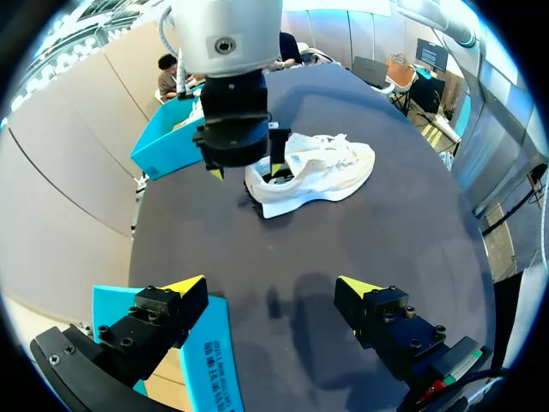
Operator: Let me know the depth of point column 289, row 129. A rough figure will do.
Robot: 23 cm
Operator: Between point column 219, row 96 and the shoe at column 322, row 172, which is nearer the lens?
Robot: point column 219, row 96
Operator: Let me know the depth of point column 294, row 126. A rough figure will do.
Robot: 51 cm
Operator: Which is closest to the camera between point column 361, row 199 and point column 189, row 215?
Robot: point column 361, row 199
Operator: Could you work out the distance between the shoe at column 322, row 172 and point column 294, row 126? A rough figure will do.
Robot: 28 cm
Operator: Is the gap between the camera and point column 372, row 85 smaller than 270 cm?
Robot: yes
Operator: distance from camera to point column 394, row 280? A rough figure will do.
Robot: 26 cm
